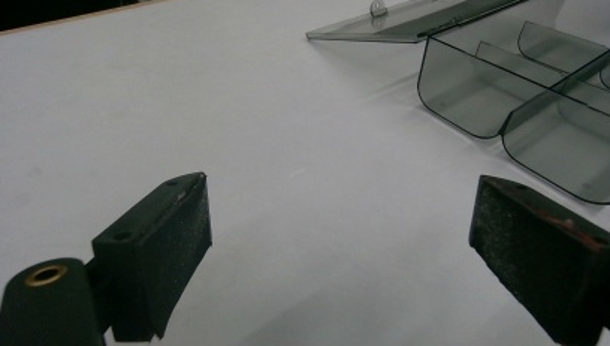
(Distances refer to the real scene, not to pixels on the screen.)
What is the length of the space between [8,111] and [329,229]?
209 mm

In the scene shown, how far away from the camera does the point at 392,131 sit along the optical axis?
187mm

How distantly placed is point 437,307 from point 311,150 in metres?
0.095

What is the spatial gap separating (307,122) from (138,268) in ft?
0.464

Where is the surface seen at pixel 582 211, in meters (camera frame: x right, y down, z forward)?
(0.128, 0.018, 0.147)

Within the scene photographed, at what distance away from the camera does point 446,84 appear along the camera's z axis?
18.0 centimetres

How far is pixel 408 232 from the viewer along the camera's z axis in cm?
14.0

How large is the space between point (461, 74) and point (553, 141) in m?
0.060

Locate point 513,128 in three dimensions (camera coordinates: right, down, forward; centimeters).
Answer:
(10.8, -2.3, 16.6)

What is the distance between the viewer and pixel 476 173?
16.4 centimetres

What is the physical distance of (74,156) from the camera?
0.561 feet

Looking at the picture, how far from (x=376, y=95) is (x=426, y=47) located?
0.044 m

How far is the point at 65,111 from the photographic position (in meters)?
0.198

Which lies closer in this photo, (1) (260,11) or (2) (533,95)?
(2) (533,95)

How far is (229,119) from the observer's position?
193 mm

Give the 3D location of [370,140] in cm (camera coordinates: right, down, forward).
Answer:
(3.6, -1.8, 18.1)

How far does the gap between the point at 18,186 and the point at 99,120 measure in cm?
5.4

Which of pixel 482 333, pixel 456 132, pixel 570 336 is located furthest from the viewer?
pixel 456 132

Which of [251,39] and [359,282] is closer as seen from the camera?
[359,282]

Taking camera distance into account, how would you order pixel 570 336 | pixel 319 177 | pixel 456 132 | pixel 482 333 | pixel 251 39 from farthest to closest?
pixel 251 39, pixel 456 132, pixel 319 177, pixel 482 333, pixel 570 336

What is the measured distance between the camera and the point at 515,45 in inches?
10.41

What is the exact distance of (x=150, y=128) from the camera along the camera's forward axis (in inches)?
7.38

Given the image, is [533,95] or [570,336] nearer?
[570,336]
